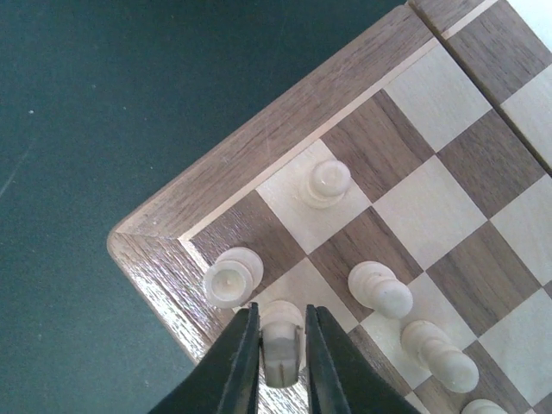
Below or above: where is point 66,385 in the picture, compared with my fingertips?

In the picture, point 66,385 is below the fingertips.

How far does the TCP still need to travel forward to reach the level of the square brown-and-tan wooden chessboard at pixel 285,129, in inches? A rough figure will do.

It's 2 inches.

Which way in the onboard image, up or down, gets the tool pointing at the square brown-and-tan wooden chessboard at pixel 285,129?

Go up.

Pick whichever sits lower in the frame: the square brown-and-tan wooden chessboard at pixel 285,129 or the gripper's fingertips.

The gripper's fingertips are lower in the frame.

